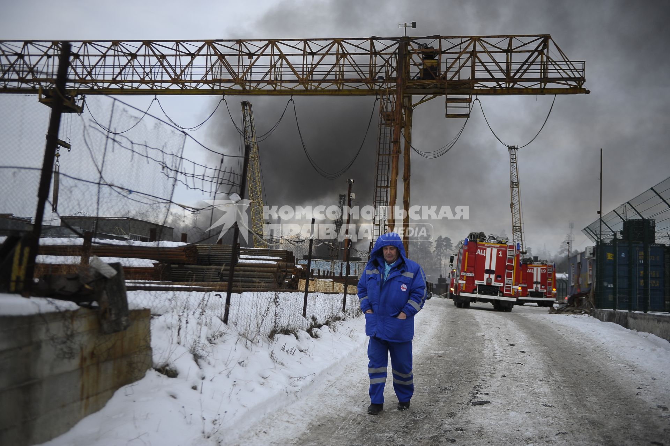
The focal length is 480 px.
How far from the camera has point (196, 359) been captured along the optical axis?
16.5 feet

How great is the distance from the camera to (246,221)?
10.3 metres

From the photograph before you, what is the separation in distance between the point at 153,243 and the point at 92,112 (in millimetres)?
7259

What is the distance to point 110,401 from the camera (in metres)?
3.93

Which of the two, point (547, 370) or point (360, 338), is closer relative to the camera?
point (547, 370)

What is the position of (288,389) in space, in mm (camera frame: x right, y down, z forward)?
(-519, 1850, 5320)

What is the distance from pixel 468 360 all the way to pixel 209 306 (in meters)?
4.28

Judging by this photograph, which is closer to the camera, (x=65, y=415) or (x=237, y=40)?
(x=65, y=415)

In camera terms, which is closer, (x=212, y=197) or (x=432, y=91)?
(x=212, y=197)

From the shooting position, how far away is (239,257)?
18.8m

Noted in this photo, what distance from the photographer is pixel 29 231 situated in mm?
3607

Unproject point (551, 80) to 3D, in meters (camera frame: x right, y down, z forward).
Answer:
(10.60, -6.97, 23.34)

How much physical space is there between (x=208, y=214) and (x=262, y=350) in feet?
7.75

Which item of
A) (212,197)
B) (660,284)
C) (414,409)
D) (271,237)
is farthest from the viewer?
(271,237)

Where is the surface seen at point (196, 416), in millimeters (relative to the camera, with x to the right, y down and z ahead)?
(-1183, 1652, 4074)

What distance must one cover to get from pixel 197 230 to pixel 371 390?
3.15 m

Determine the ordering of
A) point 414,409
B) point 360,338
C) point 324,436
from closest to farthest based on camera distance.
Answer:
1. point 324,436
2. point 414,409
3. point 360,338

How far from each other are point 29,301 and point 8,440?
0.88 meters

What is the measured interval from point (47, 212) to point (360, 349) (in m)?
5.85

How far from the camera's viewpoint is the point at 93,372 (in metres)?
3.75

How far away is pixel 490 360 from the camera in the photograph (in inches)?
308

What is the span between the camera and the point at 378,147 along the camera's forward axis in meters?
31.0

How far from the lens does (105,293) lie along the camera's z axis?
152 inches
